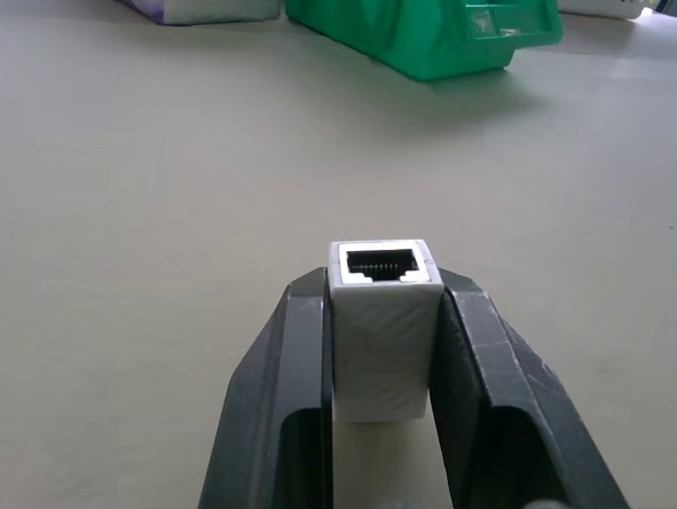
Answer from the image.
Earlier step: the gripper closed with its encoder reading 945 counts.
- I'd like the distance from the camera to the spot at <367, 294>. In millimetres, please.
- 79 mm
- depth check: the white coupler located at <384, 327> vs the spot at <472, 25>, which is farther
- the spot at <472, 25>
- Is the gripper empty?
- No, it is holding something.
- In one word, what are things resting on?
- Table
- What is the Euclidean distance between the white coupler located at <384, 327> and the spot at <527, 0>? In millimetres, please.
- 288 mm
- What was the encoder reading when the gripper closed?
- 945 counts
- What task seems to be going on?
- Gripping a small connector
- Depth-wise, the spot at <527, 0> or the spot at <367, 390>: which comes first?
- the spot at <367, 390>
